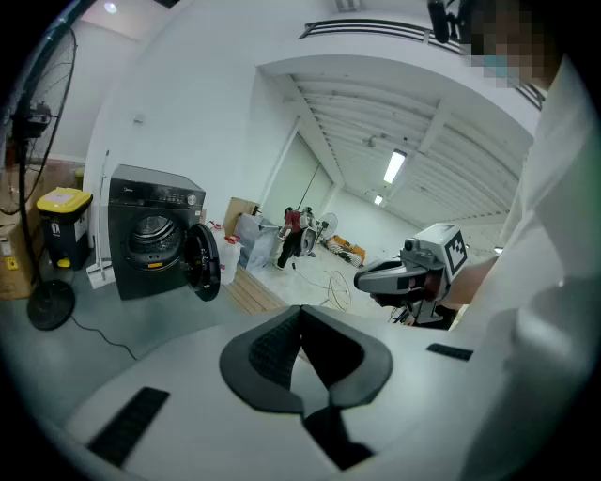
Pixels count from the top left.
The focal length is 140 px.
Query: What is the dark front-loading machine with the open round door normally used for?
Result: It is normally used for washing clothes.
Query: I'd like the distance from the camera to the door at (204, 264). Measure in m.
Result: about 0.64m
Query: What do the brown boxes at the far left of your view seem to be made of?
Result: They seem to be made of cardboard.
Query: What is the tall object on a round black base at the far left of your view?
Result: It is a standing electric fan.
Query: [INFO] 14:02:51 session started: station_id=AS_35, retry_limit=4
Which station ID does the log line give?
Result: AS_35
